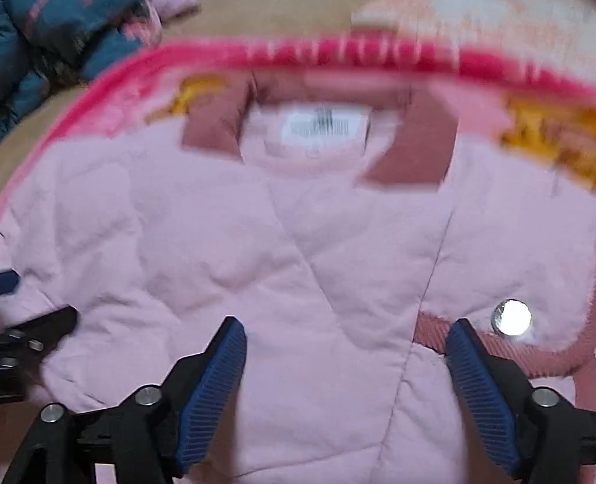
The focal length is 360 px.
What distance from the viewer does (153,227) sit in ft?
0.583

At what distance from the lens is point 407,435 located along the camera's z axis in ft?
0.370

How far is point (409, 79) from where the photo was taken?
362 millimetres

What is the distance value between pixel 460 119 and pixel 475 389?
0.976 ft

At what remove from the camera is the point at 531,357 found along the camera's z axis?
11.9 centimetres

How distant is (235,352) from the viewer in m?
0.121

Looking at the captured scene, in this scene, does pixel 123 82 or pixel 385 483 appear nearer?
pixel 385 483

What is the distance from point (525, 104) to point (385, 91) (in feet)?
0.557

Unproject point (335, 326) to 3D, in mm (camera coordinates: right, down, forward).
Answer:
(15, 35, 144)

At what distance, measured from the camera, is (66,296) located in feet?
0.540

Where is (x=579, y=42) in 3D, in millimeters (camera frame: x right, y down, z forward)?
(552, -408, 470)

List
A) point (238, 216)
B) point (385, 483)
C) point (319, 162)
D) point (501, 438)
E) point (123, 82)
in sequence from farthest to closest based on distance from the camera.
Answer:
point (123, 82) > point (319, 162) > point (238, 216) > point (385, 483) > point (501, 438)

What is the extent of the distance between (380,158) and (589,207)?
0.151 m

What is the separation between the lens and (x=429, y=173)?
23.1cm

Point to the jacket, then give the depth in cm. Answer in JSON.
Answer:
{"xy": [291, 260], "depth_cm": 15.8}

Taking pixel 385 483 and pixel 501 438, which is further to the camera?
pixel 385 483

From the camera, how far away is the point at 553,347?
122mm

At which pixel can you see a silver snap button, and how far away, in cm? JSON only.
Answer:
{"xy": [510, 318], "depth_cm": 13.0}

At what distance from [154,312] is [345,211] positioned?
0.331 feet
